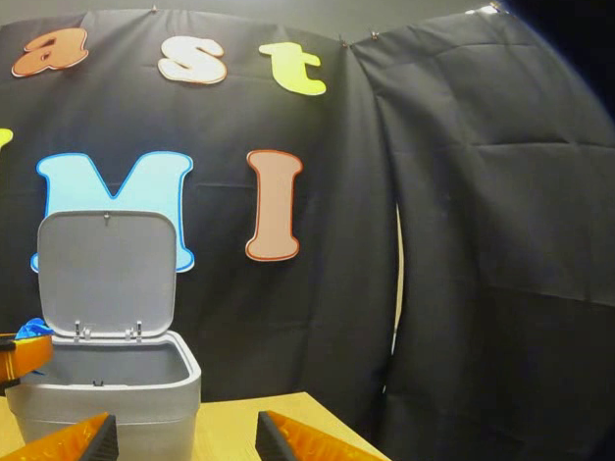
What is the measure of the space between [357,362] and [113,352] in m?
0.660

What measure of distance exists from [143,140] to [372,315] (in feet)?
2.424

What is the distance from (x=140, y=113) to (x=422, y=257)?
2.535 feet

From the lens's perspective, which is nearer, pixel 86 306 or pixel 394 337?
pixel 86 306

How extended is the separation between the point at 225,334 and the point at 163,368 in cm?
30.1

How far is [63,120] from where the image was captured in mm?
506

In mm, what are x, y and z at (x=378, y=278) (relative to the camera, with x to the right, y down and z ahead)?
(193, 131, 818)

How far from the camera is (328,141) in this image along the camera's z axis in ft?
2.732

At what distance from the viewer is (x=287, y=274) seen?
29.96 inches

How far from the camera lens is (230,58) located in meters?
0.742

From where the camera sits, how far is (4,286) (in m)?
0.403

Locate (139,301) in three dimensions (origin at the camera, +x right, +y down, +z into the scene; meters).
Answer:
(-0.226, 0.108, 0.372)

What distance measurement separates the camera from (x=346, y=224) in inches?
32.21

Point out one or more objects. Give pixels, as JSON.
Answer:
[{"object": "blue scrap", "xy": [32, 327]}]

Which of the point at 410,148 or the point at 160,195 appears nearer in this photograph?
the point at 160,195

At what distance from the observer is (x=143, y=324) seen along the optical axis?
37.6 cm

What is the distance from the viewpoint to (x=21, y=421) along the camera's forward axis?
0.435ft

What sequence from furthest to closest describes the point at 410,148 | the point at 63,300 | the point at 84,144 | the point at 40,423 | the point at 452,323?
the point at 410,148
the point at 452,323
the point at 84,144
the point at 63,300
the point at 40,423
